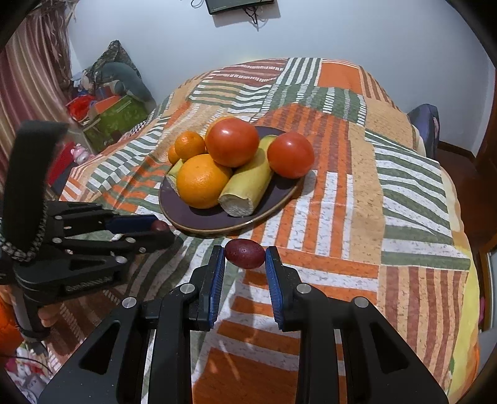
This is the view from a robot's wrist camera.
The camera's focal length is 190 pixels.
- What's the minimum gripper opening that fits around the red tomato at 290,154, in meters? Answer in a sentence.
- The red tomato at 290,154 has a width of 0.04 m.
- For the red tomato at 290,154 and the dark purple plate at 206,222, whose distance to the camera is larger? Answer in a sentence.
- Between the red tomato at 290,154 and the dark purple plate at 206,222, the greater distance from the camera belongs to the dark purple plate.
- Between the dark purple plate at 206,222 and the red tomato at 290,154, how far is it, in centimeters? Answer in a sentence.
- The red tomato at 290,154 and the dark purple plate at 206,222 are 11 cm apart.
